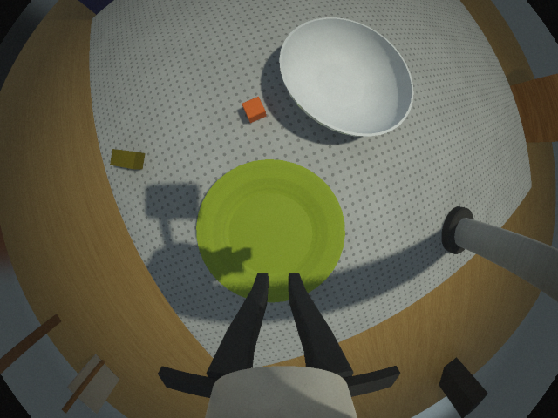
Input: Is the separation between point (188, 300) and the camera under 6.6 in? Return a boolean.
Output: false
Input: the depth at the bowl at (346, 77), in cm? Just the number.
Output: 23.7
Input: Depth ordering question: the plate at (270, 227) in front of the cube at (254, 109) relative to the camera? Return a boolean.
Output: false
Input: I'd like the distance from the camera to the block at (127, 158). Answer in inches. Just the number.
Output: 9.0
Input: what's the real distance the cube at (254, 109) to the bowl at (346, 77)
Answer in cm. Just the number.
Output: 14.6
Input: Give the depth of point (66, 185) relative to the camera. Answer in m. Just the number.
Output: 0.878
